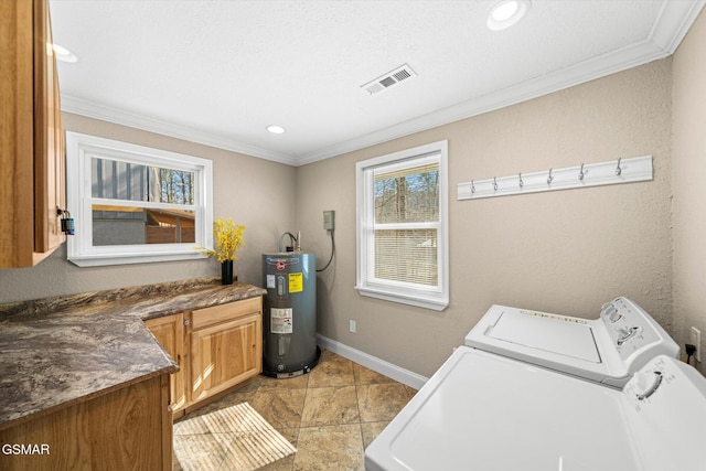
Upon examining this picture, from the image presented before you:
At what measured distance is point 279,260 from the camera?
252cm

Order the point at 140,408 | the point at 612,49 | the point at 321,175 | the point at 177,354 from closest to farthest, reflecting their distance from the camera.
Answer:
the point at 140,408, the point at 612,49, the point at 177,354, the point at 321,175

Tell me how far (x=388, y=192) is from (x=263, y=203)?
1.45 meters

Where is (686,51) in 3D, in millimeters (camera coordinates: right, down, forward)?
(1513, -835, 1197)

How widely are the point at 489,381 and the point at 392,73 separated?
168cm

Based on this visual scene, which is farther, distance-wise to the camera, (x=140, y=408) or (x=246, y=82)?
(x=246, y=82)

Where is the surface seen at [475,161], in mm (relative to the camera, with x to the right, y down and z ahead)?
(913, -549, 1960)

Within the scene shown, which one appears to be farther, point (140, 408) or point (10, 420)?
point (140, 408)

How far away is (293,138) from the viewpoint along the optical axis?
8.77 feet

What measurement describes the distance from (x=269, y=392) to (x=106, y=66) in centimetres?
257

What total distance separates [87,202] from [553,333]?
10.5ft

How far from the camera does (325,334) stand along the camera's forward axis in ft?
10.1

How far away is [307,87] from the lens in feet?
5.81

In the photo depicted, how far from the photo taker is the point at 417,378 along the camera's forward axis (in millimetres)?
2289

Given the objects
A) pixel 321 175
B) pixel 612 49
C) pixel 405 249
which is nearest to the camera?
pixel 612 49

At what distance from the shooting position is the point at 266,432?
1834 mm

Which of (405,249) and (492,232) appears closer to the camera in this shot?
(492,232)

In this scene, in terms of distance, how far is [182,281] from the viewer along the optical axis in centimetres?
243

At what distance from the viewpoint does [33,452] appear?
83 cm

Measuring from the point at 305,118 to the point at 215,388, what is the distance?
2.32 metres

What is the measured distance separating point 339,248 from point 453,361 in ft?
6.28

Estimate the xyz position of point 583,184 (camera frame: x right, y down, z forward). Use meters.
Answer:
(1.35, -0.30, 1.55)

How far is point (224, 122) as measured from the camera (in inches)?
91.3
